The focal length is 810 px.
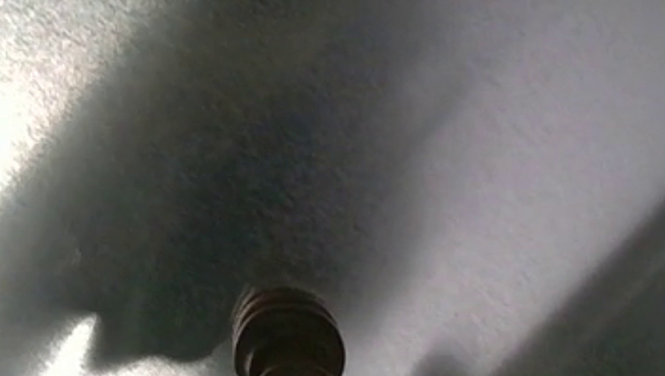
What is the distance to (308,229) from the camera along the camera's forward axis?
114 mm

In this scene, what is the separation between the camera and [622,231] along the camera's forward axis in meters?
0.120

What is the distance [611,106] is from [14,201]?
0.083 m

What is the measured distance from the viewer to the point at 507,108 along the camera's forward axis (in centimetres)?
11.2

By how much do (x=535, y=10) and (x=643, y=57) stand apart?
1.7 centimetres

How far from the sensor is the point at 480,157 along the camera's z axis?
0.374 feet

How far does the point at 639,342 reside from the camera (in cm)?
12.5

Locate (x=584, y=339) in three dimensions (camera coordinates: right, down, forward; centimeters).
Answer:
(3.7, 2.2, 12.4)

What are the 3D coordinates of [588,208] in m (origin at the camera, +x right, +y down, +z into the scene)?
(0.036, 0.003, 0.118)

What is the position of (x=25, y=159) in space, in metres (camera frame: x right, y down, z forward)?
(-0.041, -0.004, 0.106)

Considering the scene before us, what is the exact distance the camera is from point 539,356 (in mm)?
124

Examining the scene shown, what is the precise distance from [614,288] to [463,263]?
2.3cm

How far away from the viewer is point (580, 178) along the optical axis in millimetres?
117

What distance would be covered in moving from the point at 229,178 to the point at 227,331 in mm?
23

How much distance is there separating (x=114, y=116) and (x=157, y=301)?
27mm

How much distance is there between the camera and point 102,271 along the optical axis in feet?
0.367

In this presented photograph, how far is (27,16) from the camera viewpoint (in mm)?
101

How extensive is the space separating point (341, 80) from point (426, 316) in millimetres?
37
